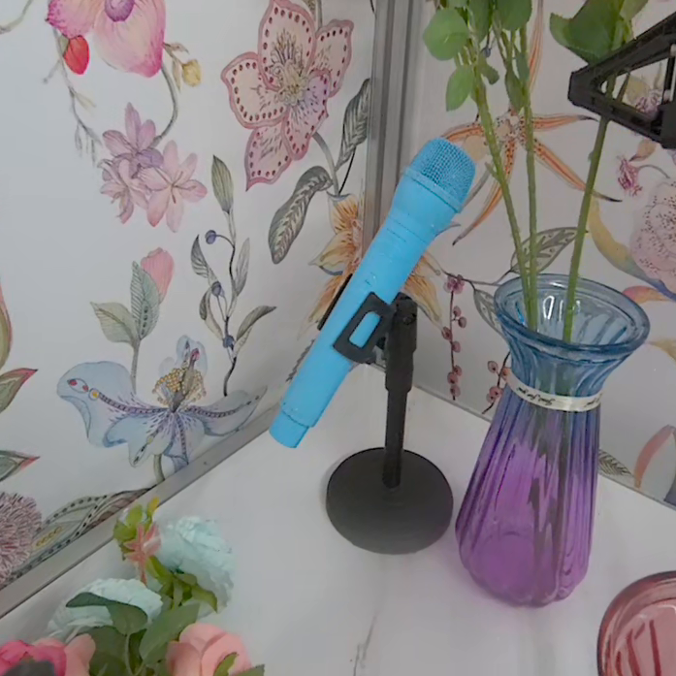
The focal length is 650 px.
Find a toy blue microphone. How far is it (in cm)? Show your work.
Location: (430, 197)
Opposite edges: (286, 445), (458, 147)
Size in pixels = sqrt((458 - 286)^2 + (445 - 147)^2) = 344 px
True size ≈ 22.9 cm
Distance from the camera = focal length * true size / size in pixels = 650 * 22.9 / 344 = 43.3 cm
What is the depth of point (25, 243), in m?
0.432
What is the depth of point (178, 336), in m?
0.569
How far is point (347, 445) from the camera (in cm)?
64.4
